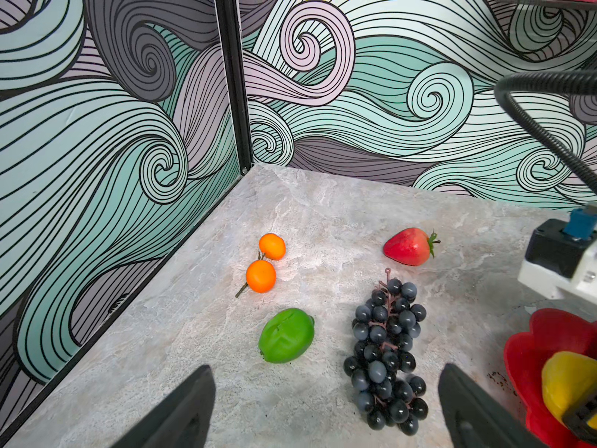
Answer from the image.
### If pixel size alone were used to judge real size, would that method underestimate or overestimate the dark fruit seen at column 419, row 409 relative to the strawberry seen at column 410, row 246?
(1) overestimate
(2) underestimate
(1)

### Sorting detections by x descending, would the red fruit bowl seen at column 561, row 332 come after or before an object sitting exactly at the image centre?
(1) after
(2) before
(2)

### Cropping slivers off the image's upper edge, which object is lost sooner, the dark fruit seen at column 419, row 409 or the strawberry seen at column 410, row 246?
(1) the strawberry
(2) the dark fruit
(1)

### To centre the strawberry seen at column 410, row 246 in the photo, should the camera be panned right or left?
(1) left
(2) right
(2)

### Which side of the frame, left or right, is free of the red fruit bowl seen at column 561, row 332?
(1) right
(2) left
(2)

